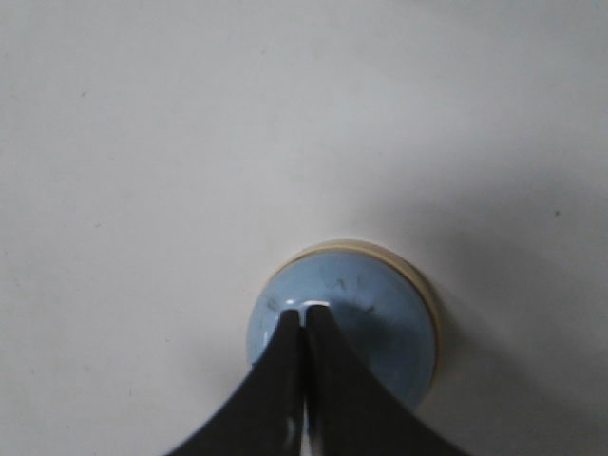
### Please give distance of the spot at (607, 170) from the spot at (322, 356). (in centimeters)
Approximately 11.7 centimeters

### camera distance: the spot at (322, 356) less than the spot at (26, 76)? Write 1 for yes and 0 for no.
1

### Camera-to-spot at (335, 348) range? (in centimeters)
Approximately 9.2 centimeters

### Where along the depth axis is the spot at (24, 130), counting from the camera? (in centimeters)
Approximately 19.3 centimeters

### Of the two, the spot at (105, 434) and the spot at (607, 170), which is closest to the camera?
The spot at (607, 170)

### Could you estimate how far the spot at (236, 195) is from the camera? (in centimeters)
Approximately 17.5 centimeters

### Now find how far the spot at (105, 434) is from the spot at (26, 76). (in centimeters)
Approximately 14.9 centimeters

